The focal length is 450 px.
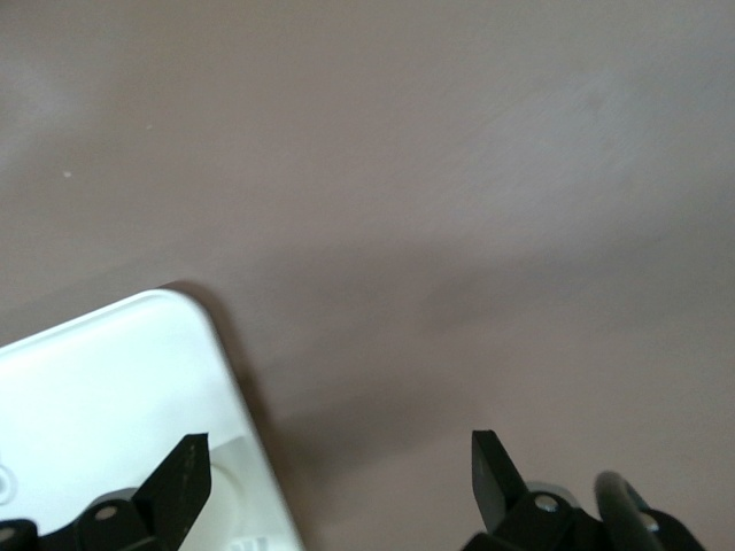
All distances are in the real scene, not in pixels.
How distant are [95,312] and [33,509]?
157 millimetres

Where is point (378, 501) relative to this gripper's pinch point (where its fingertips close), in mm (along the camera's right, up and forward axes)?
(16, -82, 116)

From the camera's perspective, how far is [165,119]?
0.887 ft

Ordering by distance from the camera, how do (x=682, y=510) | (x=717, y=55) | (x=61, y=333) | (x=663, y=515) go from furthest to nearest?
(x=61, y=333) > (x=682, y=510) > (x=717, y=55) > (x=663, y=515)

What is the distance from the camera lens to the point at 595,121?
0.785 feet

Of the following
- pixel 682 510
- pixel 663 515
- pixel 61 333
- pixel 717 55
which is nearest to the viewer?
pixel 663 515

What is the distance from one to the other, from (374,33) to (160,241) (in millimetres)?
180

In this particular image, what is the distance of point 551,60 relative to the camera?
0.24 m

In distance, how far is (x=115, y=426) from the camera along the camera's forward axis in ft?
0.96

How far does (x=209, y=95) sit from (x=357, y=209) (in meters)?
0.11

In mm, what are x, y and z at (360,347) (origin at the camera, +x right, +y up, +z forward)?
(-6, -42, 270)

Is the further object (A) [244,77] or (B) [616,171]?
(A) [244,77]

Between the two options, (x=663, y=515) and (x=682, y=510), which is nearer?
(x=663, y=515)

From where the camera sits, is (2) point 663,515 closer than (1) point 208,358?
Yes

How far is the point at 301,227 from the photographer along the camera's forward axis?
267mm

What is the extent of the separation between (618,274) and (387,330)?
134mm

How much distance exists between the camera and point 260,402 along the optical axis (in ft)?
0.93

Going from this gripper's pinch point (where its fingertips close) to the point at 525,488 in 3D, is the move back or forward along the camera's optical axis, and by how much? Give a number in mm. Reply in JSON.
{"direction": "back", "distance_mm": 49}

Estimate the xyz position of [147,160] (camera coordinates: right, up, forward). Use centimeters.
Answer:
(-13.8, 7.3, 27.5)

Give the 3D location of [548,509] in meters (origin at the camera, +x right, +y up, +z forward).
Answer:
(0.041, -0.053, 0.101)

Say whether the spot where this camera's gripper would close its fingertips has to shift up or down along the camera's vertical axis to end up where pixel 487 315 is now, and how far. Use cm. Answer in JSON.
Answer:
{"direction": "up", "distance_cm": 3.8}

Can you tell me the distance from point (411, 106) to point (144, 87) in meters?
0.16

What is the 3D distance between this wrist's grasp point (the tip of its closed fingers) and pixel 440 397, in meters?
0.12

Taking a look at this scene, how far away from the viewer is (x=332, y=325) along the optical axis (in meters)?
0.27

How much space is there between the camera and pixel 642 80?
0.23 meters

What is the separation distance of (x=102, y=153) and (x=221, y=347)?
0.14m

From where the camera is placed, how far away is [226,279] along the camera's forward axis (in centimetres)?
27.7
